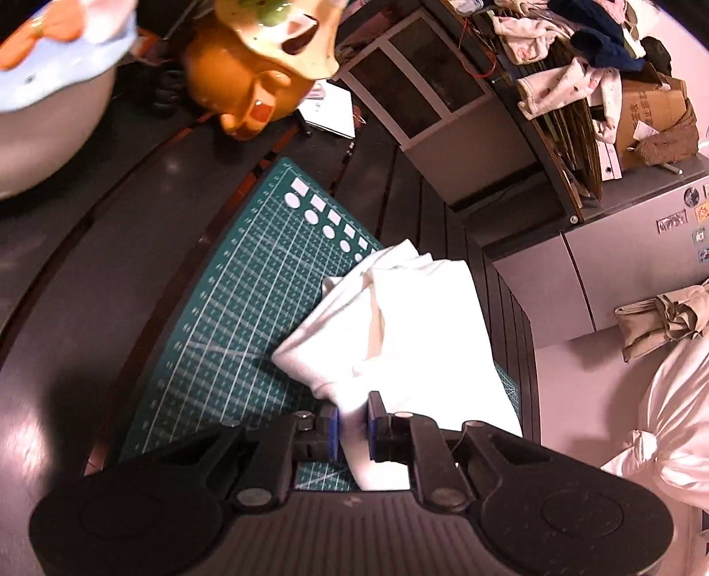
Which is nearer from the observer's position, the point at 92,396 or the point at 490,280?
the point at 92,396

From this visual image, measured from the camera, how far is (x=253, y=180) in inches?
7.94

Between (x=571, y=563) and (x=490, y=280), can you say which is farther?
(x=490, y=280)

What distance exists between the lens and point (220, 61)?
13.5cm

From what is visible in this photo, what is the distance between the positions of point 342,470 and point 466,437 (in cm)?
11.5

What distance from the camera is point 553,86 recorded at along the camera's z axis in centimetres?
55.9

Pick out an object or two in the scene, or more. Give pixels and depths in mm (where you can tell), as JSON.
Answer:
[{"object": "white garment", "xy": [421, 336]}, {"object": "dark bench", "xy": [111, 275], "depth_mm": 120}]

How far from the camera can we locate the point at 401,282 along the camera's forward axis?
0.656 ft

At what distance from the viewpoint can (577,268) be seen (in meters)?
0.97

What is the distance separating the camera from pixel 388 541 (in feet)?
0.16

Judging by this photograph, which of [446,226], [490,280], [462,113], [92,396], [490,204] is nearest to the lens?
[92,396]

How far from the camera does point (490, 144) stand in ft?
4.04

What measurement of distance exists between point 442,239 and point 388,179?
10.9cm

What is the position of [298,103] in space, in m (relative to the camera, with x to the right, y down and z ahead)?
(-0.038, -0.154, 0.191)

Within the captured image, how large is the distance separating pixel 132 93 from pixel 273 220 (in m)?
0.14

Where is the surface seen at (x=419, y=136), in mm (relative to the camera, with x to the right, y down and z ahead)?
(273, -756, 1165)

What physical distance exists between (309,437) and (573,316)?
4.407ft

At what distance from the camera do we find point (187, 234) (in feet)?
0.51
